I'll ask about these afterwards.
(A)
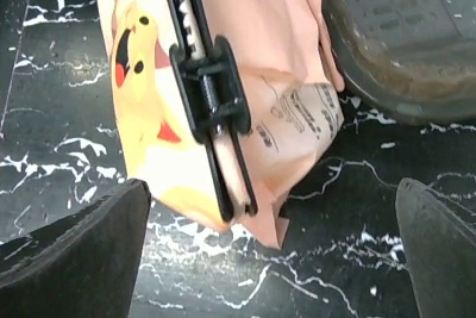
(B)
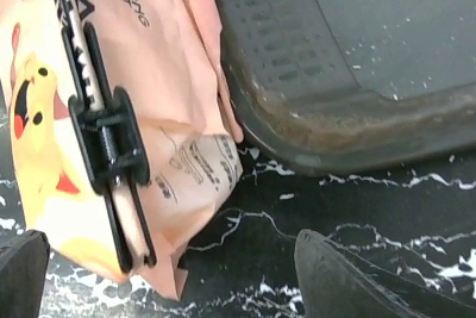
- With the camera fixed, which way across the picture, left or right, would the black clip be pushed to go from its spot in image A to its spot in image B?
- Left
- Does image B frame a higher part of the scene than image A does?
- Yes
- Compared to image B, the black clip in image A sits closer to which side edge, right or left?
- Right
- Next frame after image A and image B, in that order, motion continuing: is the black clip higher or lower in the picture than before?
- Lower
